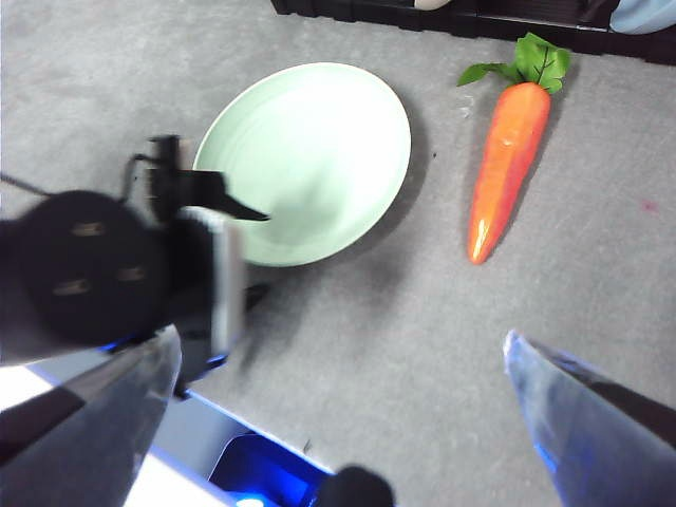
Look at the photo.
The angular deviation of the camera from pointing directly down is 28 degrees.
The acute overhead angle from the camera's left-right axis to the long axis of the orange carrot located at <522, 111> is 65 degrees.
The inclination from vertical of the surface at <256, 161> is 86 degrees.
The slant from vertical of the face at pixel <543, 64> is 65 degrees.
